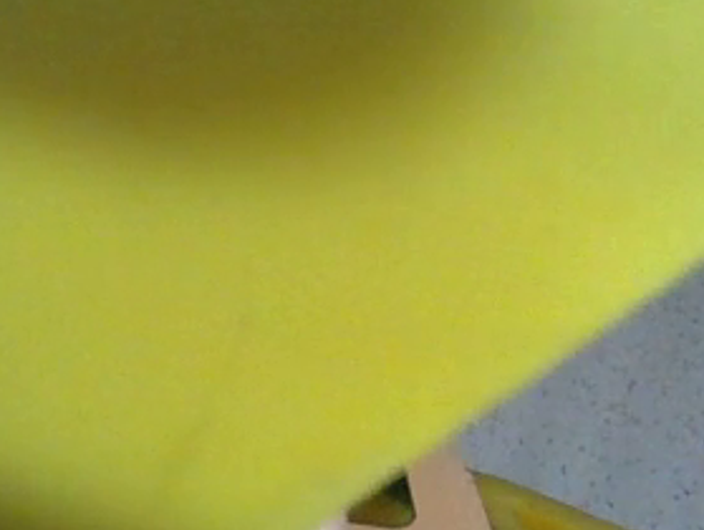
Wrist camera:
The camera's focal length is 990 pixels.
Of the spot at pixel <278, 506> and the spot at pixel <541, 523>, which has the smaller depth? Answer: the spot at pixel <278, 506>
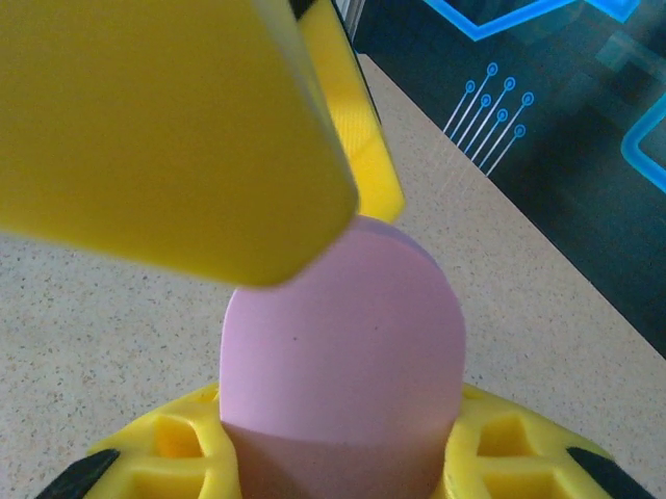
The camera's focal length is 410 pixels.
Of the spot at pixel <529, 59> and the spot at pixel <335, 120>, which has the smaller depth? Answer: the spot at pixel <335, 120>
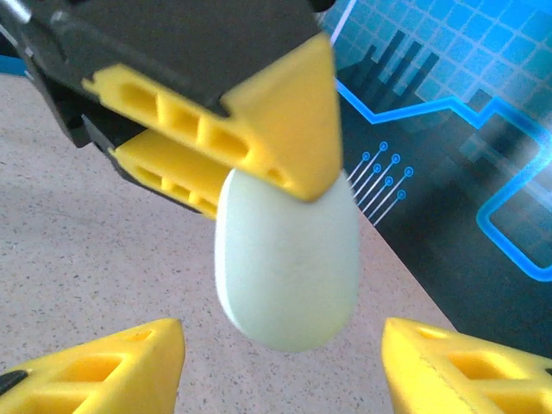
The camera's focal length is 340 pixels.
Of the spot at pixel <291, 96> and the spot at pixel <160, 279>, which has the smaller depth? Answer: the spot at pixel <291, 96>
